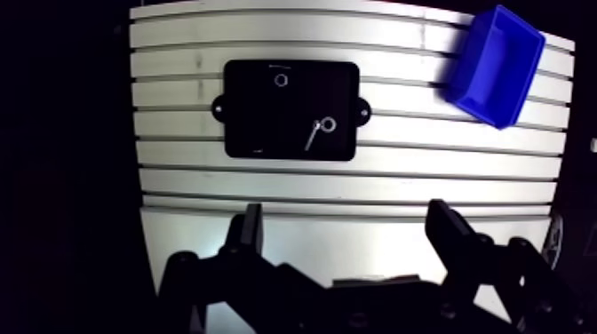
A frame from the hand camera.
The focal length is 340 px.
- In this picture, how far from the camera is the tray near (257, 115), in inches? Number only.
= 20.0
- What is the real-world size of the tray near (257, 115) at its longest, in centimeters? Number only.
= 24.4
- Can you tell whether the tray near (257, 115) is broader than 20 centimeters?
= no
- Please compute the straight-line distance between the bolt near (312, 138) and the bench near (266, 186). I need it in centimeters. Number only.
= 11.2
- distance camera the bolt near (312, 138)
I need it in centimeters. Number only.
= 51.4
